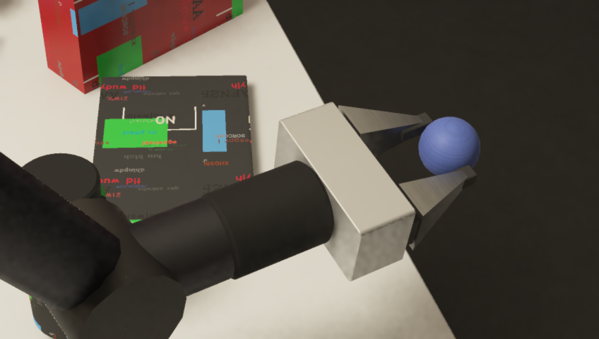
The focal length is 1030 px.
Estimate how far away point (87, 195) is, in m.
0.677
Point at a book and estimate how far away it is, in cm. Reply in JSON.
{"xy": [171, 140], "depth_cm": 91.0}
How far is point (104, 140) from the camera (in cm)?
90.6
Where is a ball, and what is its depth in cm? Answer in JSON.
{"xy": [448, 145], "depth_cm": 65.2}
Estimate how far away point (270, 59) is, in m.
1.032
